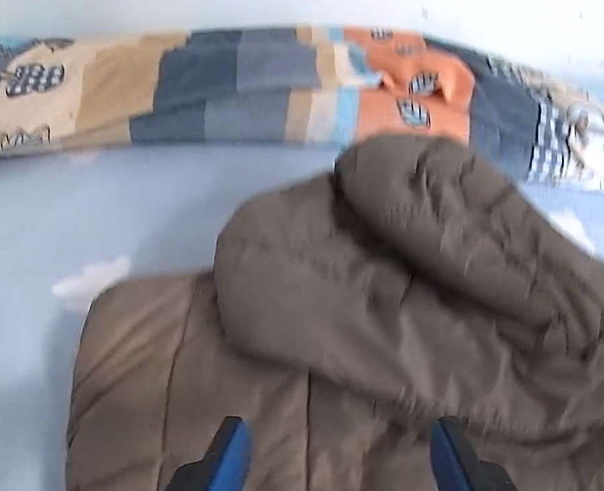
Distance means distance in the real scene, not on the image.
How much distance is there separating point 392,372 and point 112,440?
0.142 meters

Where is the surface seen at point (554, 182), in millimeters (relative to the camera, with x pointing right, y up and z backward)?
(420, 124, -611)

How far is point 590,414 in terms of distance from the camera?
17.5 cm

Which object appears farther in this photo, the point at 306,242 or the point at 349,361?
the point at 306,242

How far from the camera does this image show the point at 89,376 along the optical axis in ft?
0.650

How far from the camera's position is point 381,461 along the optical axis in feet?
0.530

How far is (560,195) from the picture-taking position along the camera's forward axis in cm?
60.3

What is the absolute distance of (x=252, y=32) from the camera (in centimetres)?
83.2

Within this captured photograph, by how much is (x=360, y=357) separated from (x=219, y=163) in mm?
410

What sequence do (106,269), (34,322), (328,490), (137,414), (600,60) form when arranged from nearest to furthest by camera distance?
(328,490) < (137,414) < (34,322) < (106,269) < (600,60)

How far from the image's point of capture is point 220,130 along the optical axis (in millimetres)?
564

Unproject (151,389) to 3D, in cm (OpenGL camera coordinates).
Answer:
(-7.9, -7.1, -19.5)

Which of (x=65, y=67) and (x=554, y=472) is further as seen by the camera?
(x=65, y=67)

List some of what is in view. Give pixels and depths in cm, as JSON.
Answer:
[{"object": "rolled patchwork blanket", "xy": [209, 89], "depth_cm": 53.7}, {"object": "brown quilted hooded jacket", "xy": [413, 374], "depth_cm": 18.7}]

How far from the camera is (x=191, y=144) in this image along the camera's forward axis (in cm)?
58.1

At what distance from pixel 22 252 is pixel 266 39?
0.636 m

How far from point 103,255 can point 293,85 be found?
1.109ft

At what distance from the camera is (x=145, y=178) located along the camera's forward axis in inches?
19.65
